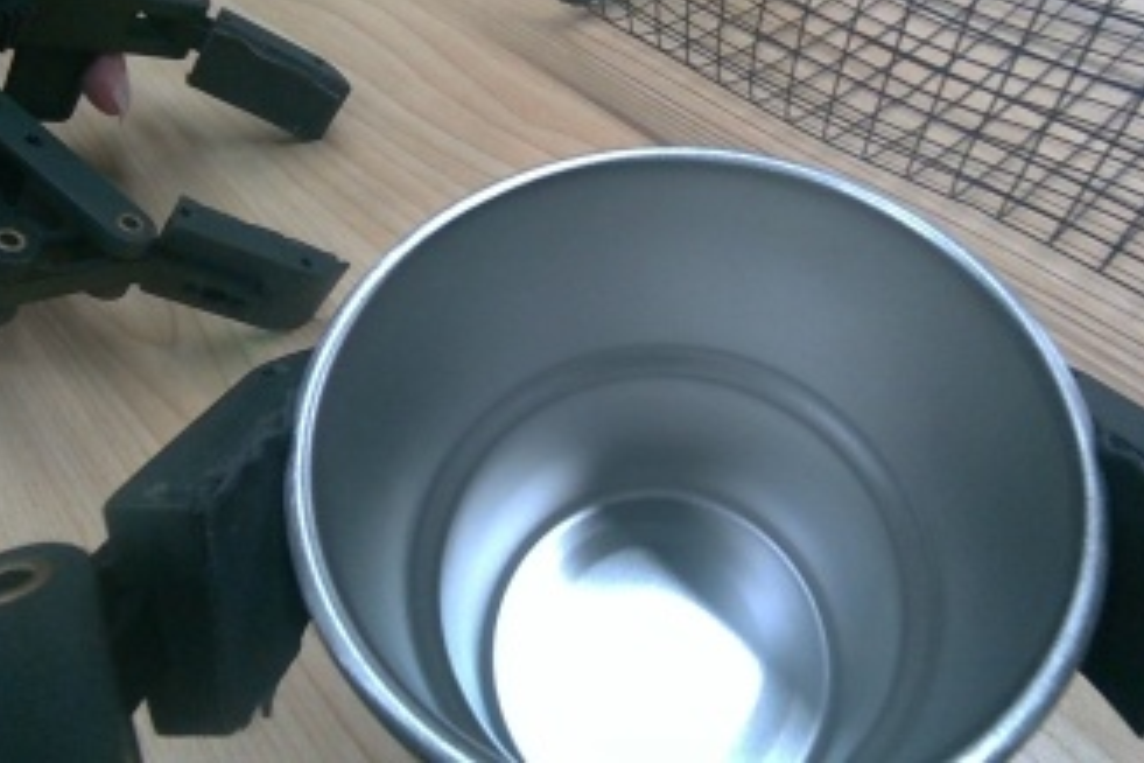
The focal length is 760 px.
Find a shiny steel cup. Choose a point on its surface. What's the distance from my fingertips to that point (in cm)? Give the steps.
Where the fingertips would meet: pixel (650, 386), depth ≈ 11.2 cm
Shiny steel cup: pixel (697, 484), depth ≈ 11.9 cm
Forward = object depth − fingertip depth = 11.9 − 11.2 = 0.7 cm
Right of the fingertips ≈ 0.8 cm
Down from the fingertips ≈ 1.6 cm
Straight-line distance = √(forward² + right² + down²) = √(0.7² + 0.8² + 1.6²) = 1.9 cm
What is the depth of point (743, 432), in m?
0.11
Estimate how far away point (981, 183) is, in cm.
20.9
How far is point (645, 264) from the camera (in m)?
0.10
